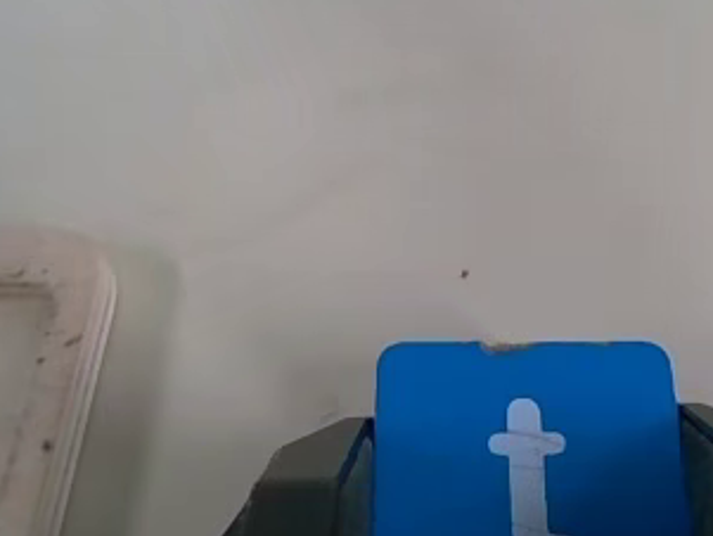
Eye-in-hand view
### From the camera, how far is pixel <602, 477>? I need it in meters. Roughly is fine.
0.09 meters

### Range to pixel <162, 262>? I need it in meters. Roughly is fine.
0.14 meters

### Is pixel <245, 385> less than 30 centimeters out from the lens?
yes

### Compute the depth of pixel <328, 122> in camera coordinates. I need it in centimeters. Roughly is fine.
16 centimeters

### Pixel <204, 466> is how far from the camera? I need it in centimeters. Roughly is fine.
12 centimeters

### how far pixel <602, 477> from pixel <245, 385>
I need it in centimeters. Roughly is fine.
6 centimeters

